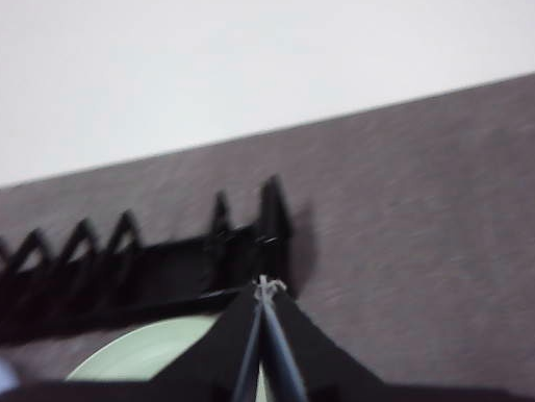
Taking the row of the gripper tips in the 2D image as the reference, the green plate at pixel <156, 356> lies below it.
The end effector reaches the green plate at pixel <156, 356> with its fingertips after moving 10.3 cm to the left, 21.9 cm down and 25.0 cm forward.
